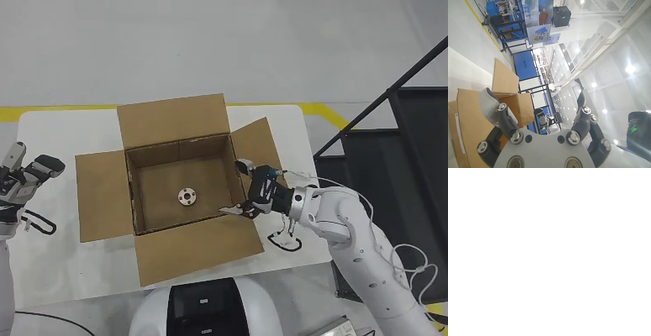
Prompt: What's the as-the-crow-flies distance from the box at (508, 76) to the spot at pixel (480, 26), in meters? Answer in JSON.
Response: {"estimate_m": 2.08}

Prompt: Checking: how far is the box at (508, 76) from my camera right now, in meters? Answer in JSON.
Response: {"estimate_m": 0.34}

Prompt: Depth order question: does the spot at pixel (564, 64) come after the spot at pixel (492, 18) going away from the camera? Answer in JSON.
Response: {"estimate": true}

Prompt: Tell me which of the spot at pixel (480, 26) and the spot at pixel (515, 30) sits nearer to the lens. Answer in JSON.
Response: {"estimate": "spot at pixel (480, 26)"}

